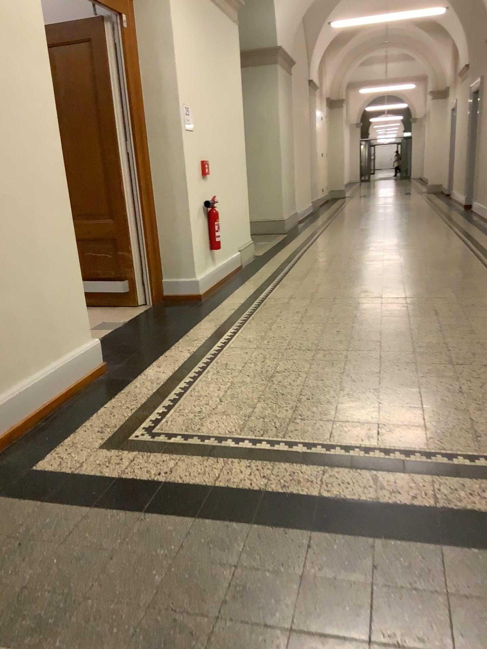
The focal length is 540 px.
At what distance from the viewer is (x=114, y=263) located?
193 inches

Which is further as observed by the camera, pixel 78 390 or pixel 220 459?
pixel 78 390

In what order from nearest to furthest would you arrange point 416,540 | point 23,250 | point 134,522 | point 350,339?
1. point 416,540
2. point 134,522
3. point 23,250
4. point 350,339

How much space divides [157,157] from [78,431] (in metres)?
2.92

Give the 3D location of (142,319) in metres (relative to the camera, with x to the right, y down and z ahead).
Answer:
(-0.85, 0.02, 4.53)

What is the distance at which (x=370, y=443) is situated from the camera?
90.0 inches

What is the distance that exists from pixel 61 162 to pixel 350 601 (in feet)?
8.56

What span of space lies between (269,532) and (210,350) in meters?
1.95

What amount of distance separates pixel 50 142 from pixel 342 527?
2338 mm

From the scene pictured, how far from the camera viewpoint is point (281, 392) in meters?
2.87

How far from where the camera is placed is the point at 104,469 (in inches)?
87.2

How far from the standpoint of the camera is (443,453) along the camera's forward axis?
2.16 m

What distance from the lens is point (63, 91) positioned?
4.59 meters

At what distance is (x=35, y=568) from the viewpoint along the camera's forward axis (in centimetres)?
166

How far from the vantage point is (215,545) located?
1.72 meters

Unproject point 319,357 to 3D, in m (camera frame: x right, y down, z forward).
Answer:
(0.48, 0.25, 3.35)

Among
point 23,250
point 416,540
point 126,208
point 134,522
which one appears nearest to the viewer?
point 416,540

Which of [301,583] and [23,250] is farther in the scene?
[23,250]

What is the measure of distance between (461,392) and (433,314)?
144 cm

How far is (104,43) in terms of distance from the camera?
14.3 ft

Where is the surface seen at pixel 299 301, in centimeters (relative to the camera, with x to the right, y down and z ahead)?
(50, -14, 472)

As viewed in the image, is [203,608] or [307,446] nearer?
[203,608]

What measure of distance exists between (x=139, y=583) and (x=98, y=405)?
4.52 feet
